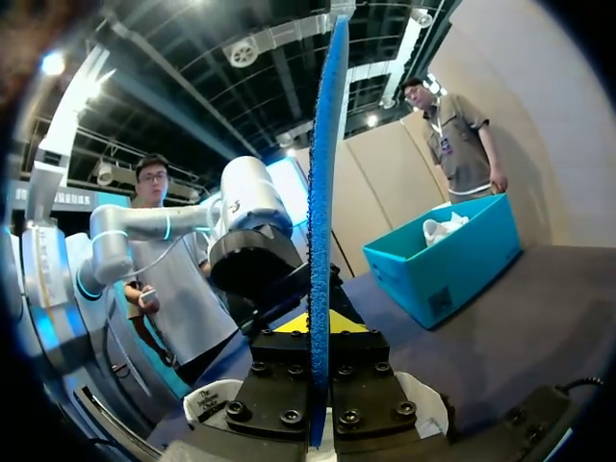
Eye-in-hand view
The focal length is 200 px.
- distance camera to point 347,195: 206 cm
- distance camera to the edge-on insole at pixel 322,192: 7 cm
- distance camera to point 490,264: 29 cm
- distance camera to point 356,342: 8 cm
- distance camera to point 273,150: 593 cm
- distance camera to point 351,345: 7 cm
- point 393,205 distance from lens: 214 cm
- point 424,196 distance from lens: 213 cm
